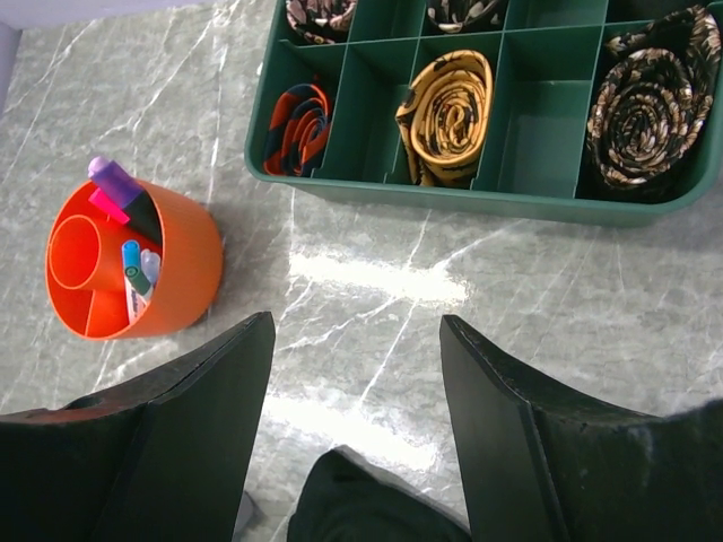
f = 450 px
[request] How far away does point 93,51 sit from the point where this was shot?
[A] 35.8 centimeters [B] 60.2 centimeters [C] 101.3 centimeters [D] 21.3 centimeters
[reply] B
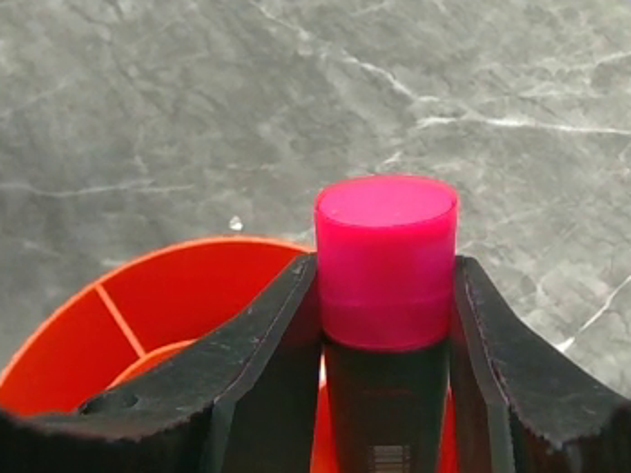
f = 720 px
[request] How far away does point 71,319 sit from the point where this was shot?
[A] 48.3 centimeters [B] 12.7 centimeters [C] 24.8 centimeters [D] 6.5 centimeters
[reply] C
